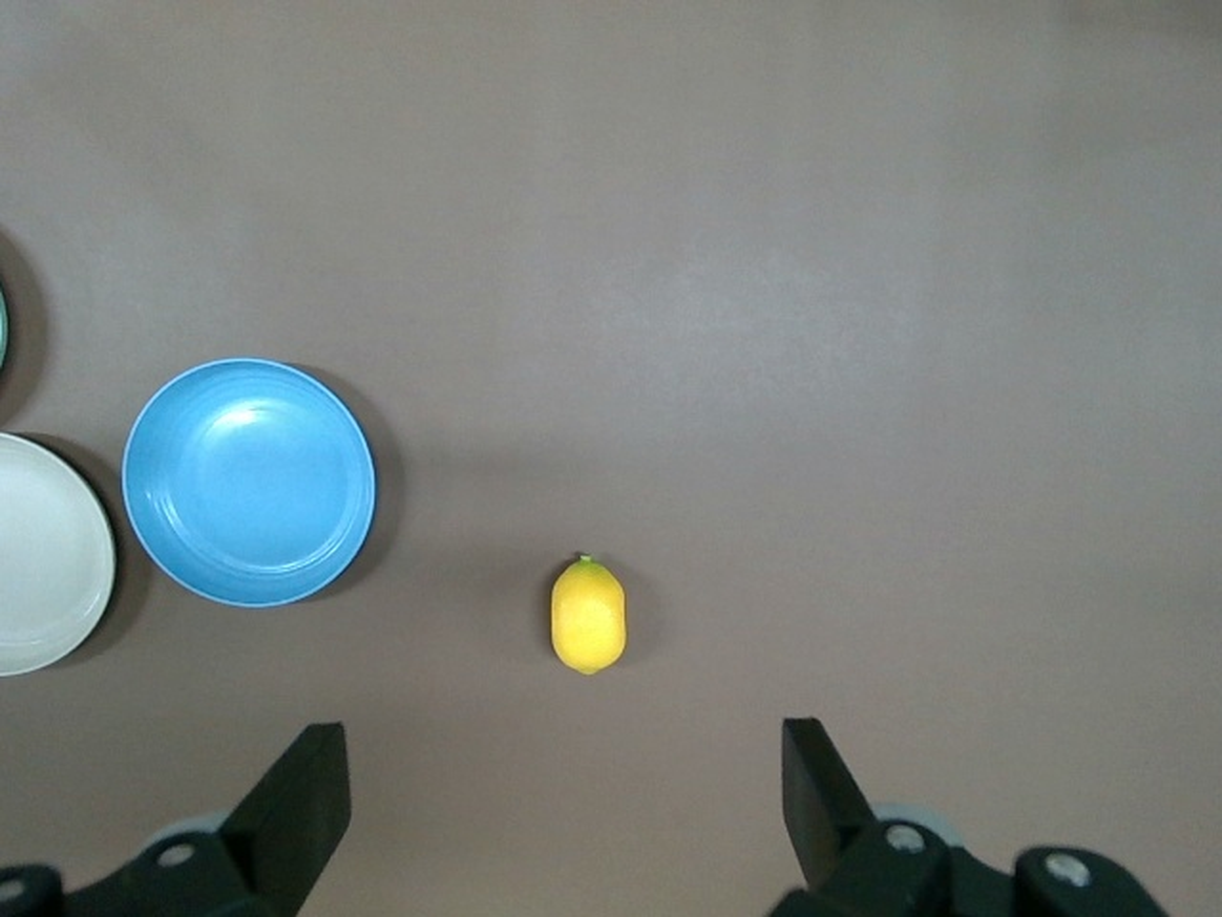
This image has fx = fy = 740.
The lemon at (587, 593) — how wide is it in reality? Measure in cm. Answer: About 5.4 cm.
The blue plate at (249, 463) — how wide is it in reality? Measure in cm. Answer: About 19.7 cm.
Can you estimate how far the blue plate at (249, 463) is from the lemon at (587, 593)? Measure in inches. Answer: It's about 11.4 in.
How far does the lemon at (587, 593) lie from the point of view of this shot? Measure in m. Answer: Depth: 0.556 m.
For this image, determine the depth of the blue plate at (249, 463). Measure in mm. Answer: It's about 589 mm away.
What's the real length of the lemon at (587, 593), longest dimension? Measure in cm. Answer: It's 8.9 cm long.
